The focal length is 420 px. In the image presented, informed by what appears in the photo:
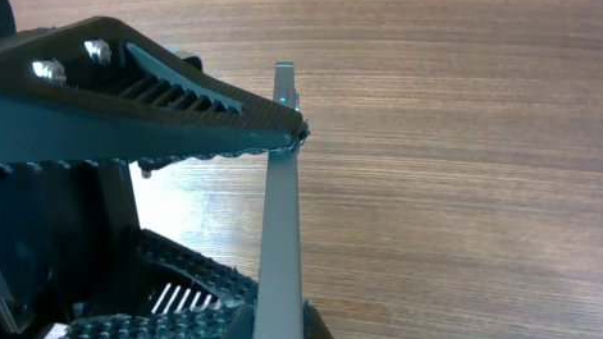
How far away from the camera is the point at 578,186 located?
39.4 cm

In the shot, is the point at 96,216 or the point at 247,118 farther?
the point at 96,216

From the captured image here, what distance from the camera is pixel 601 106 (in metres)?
0.416

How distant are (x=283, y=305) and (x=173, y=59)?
8.7cm

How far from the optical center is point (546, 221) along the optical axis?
15.23 inches

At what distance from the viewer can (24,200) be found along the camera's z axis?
0.385ft

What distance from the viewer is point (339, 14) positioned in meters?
0.483

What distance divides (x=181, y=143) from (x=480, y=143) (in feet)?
1.230

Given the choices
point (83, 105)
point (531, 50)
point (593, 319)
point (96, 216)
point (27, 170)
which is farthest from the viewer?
point (531, 50)

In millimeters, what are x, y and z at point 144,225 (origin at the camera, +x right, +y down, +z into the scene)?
(-166, 59, 427)

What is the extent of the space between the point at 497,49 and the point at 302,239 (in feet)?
0.937

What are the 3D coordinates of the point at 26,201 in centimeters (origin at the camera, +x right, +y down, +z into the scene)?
(-8.1, 0.9, 11.7)

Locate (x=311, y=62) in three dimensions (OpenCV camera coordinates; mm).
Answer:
(11, -120, 468)

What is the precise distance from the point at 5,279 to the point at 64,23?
52.2cm

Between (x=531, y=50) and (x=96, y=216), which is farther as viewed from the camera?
(x=531, y=50)

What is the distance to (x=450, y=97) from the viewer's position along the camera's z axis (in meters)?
0.436

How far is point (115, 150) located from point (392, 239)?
1.087ft

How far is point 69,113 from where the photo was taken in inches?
3.69

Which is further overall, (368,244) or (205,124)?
(368,244)

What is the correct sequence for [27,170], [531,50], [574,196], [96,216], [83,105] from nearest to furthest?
[83,105] → [27,170] → [96,216] → [574,196] → [531,50]

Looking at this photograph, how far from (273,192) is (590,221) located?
38.9cm

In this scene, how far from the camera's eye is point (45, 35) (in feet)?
0.362

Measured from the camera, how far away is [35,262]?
0.403ft
